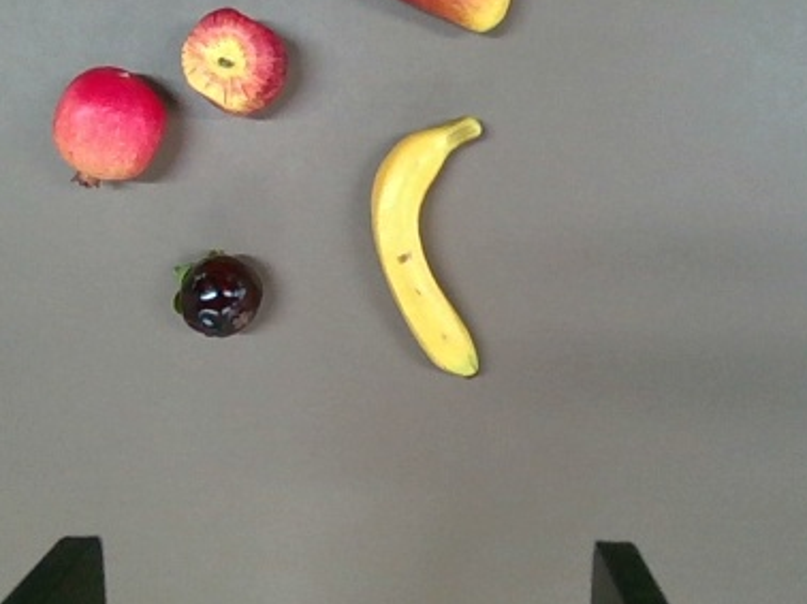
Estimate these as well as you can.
Which half, bottom or top, does the dark glossy fruit seen at (218, 295) occupy after the frame is given a three-quarter turn clockwise?
A) top
B) bottom
B) bottom
Where would you grab the apple seen at (233, 60), its right or left side, to pull it out toward the nearest side edge of the image?
A) right
B) left
B) left
Which thirds line would the dark glossy fruit seen at (218, 295) have to cross the centre of the frame to reach: right or left?
A) right
B) left
A) right
Which way would a fan aimed from the banana seen at (415, 161) at the apple seen at (233, 60) push the air, left or right as seen by the camera?
A) left
B) right
A) left
